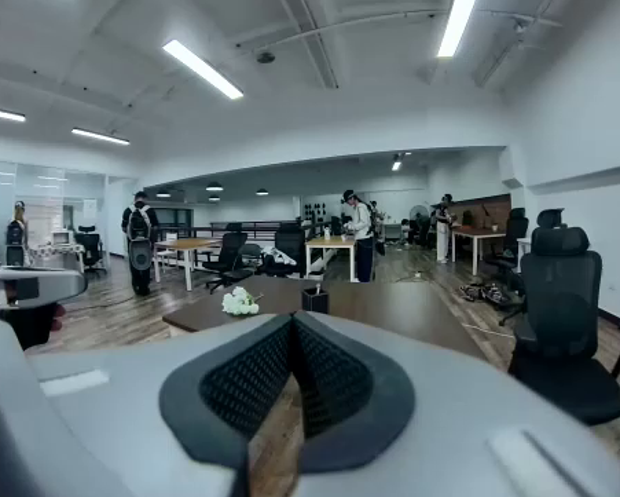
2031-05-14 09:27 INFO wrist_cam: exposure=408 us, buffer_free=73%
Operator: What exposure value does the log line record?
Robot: The log line records an exposure of 408 us.
Operator: For the surface at x=257, y=124 and the pen holder at x=315, y=300, whose distance to the camera is larger?
Robot: the surface at x=257, y=124
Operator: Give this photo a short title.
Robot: Open office seen past a gripper
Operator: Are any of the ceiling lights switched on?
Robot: Yes, several are lit
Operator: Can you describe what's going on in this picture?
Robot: A gripper with dark textured fingers points at a brown table holding white flowers and a small dark box, while several people stand around a large office with desks and black chairs.
